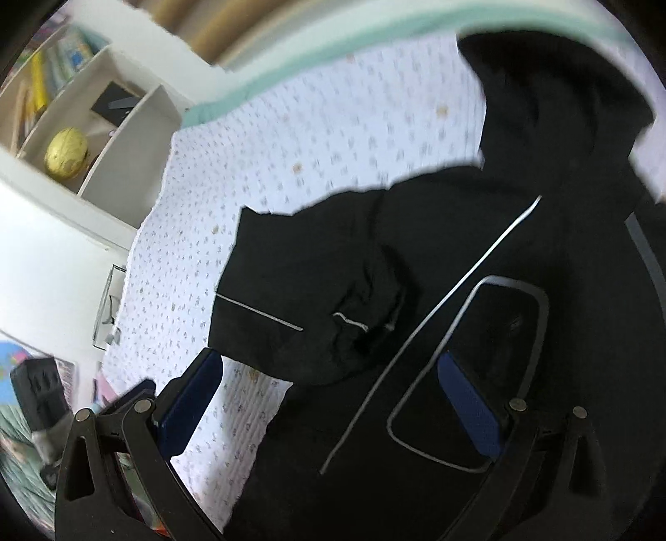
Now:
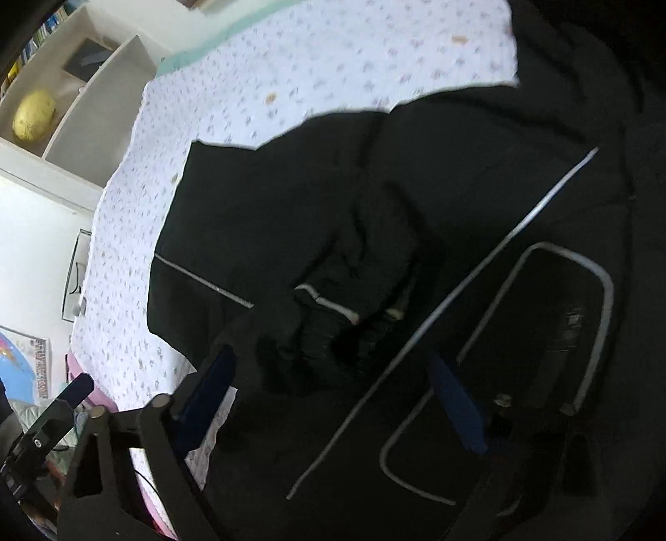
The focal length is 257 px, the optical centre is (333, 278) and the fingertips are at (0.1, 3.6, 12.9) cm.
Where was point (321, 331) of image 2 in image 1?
[348, 335]
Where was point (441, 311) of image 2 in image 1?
[422, 326]
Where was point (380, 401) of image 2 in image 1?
[385, 387]
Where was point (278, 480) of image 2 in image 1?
[313, 457]
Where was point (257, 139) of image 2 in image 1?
[290, 205]
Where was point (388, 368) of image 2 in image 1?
[390, 364]
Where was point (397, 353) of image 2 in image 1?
[395, 354]
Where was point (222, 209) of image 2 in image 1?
[269, 261]
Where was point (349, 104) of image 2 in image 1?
[360, 177]
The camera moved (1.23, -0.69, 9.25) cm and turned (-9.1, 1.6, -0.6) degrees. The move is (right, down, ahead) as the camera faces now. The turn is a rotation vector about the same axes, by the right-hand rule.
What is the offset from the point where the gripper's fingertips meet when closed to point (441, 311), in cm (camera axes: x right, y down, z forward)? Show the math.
In image 1: (422, 326)
Lens distortion: small
With the camera's turn undone = (422, 326) rotated by (9.1, -1.6, 0.6) degrees = (412, 285)
Disparity in x = 412 - 441 = -29 px
Pixels from centre = 412 - 333 = 79 px
Depth = (focal length * move right - pixels from centre * move ahead) / disparity = (257 * 1.23 - 79 * 9.25) / (-29) = (316.11 - 730.75) / (-29) = -414.64 / (-29) = 14.3 cm
Right of the camera: about 6.4 cm
Down from the camera: about 2.0 cm
From the fingertips = (right, down, depth) - fingertips = (6.4, 2.0, 14.3) - (0.1, 3.6, 12.9) = (6.3, -1.6, 1.4) cm
Would the fingertips close on that exact spot? no
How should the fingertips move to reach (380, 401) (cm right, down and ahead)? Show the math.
In image 1: (385, 387)
Lens distortion: small
With the camera's turn undone = (385, 387) rotated by (9.1, -1.6, 0.6) degrees = (374, 342)
Disparity in y = 342 - 401 = -59 px
Pixels from centre = 342 - 278 = 64 px
Depth = (focal length * move down - pixels from centre * move ahead) / disparity = (257 * (-0.69) - 64 * 9.25) / (-59) = (-177.33 - 592) / (-59) = -769.33 / (-59) = 13.0 cm
Right of the camera: about 2.6 cm
Down from the camera: about 6.9 cm
From the fingertips = (right, down, depth) - fingertips = (2.6, 6.9, 13.0) - (0.1, 3.6, 12.9) = (2.5, 3.3, 0.1) cm
Would the fingertips close on that exact spot? no
